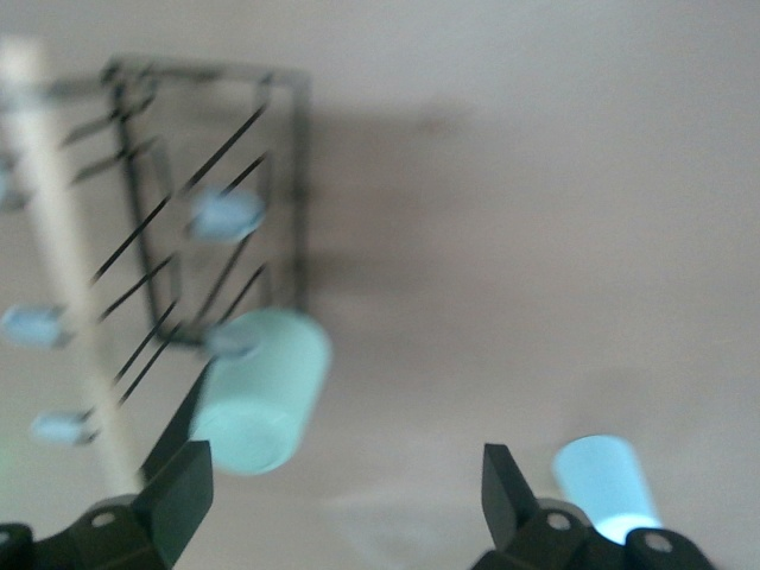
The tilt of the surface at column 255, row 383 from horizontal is 80°.
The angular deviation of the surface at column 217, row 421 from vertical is 83°.
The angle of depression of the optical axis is 62°.
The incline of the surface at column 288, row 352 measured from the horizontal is 85°.
